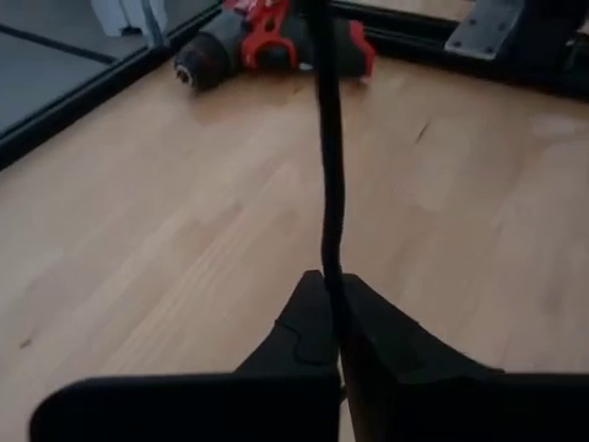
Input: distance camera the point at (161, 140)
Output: 361 millimetres.
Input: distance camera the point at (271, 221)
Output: 291 millimetres.
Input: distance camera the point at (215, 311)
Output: 245 millimetres.
